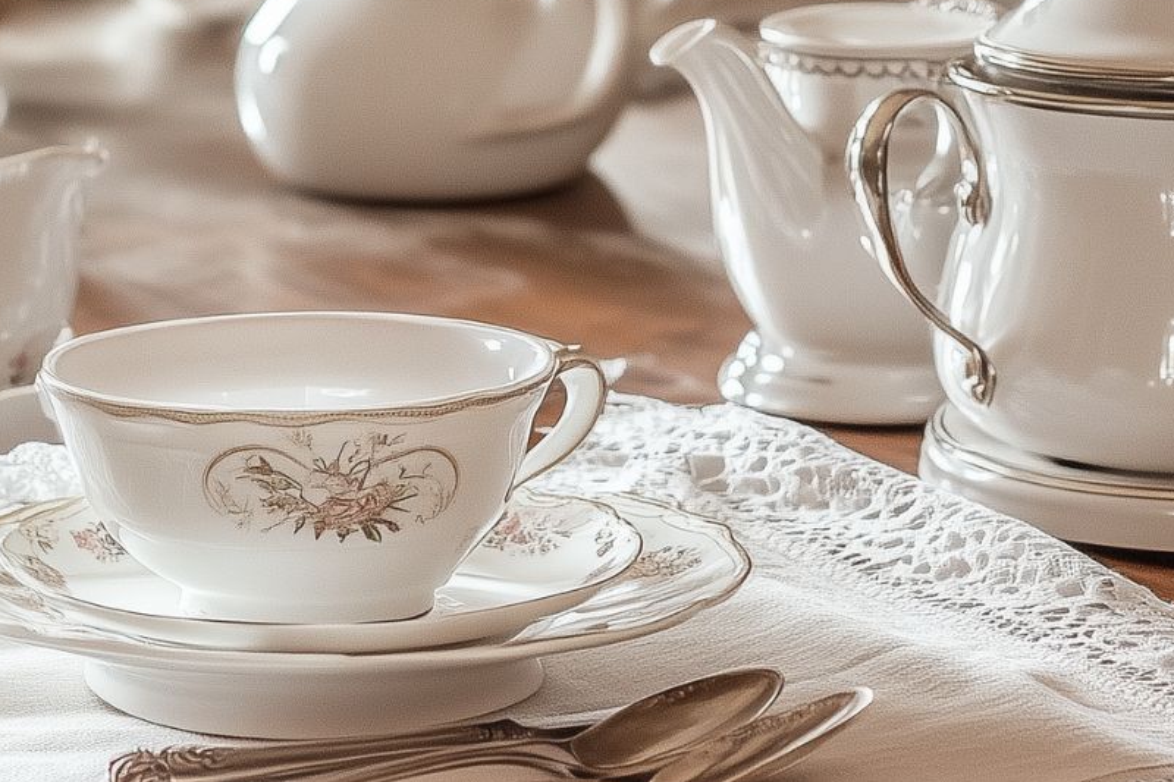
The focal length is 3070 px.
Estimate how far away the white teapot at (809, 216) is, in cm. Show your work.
Opposite edges: (822, 4), (822, 422)
Actual size ≈ 13.7 cm
Size in pixels = 422 − 4 = 418 px
Distance from the camera = focal length × actual size ÷ size in pixels = 3070 × 13.7 ÷ 418 = 100.6 cm
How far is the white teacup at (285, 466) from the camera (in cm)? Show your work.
Opposite edges: (44, 405), (604, 405)
Actual size ≈ 13.1 cm
Size in pixels = 604 − 44 = 560 px
Distance from the camera = focal length × actual size ÷ size in pixels = 3070 × 13.1 ÷ 560 = 71.8 cm
